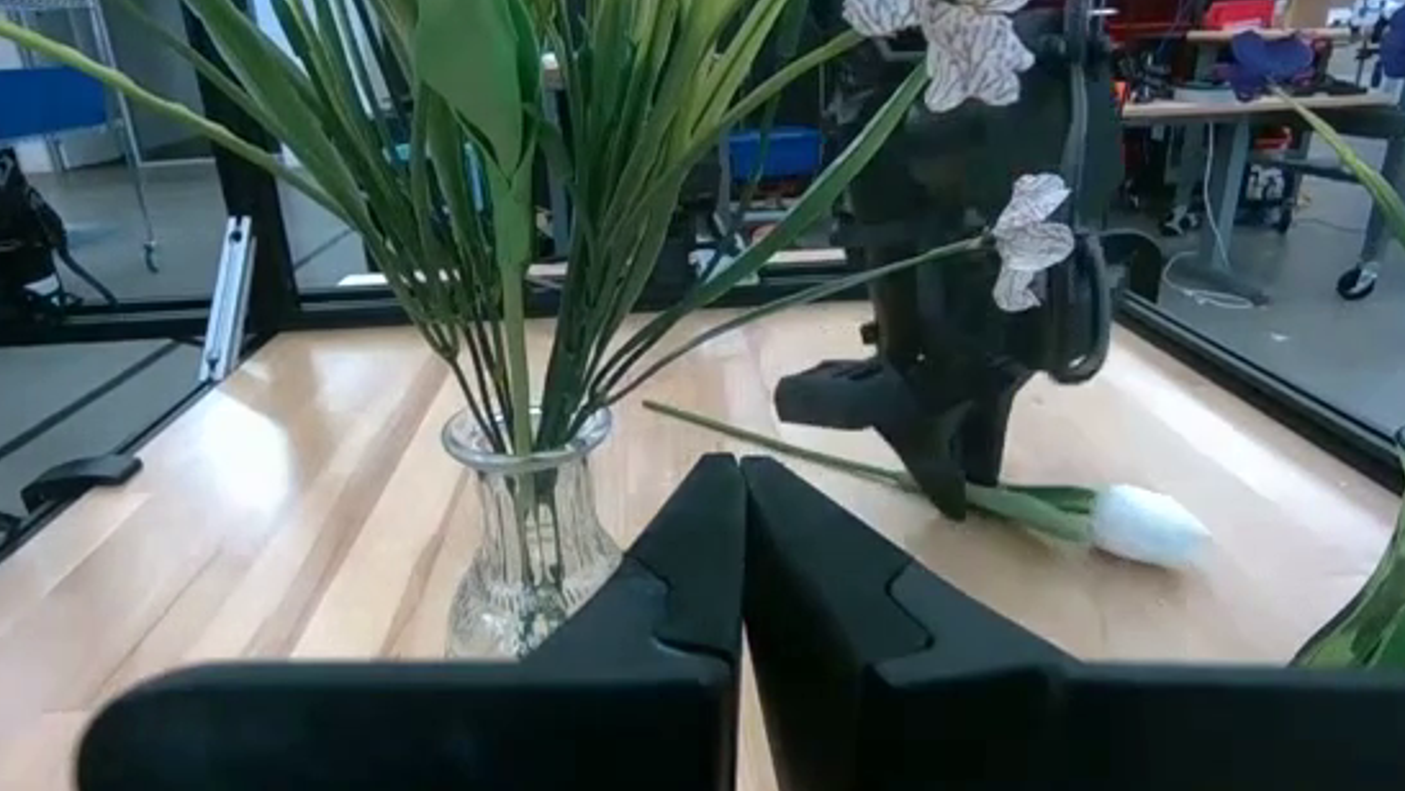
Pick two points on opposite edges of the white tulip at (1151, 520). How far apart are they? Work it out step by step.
Physical size ≈ 3.3 cm
Edges: (1140, 560), (1159, 493)
Size in pixels = √((1159 − 1140)² + (560 − 493)²) = 70 px
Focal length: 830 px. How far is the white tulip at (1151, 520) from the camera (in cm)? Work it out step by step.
Depth = focal length × physical size ÷ size in pixels = 830 × 3.3 ÷ 70 = 39.1 cm
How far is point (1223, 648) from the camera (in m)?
0.326
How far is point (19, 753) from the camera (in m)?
0.308
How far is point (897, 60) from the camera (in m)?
0.343
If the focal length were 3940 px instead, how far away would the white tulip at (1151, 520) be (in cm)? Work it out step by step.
Depth = focal length × physical size ÷ size in pixels = 3940 × 3.3 ÷ 70 = 185.7 cm
